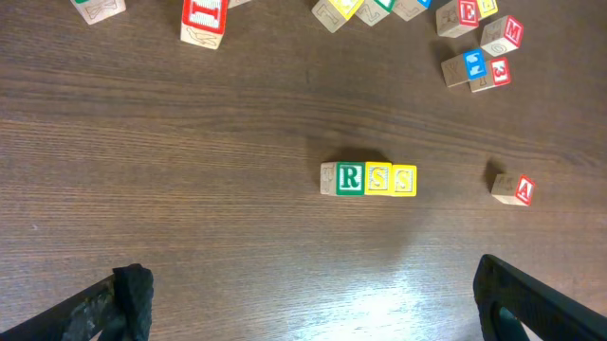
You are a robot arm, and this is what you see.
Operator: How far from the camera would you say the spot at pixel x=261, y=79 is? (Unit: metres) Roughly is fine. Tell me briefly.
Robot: That's 0.28 m.
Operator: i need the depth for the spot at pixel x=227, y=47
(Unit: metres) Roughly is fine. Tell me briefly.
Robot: I'd say 0.26 m.
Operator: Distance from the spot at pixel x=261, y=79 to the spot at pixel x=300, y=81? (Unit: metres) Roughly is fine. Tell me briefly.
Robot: roughly 0.04 m
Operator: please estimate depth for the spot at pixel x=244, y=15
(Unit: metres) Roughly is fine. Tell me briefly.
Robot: Approximately 0.27 m.
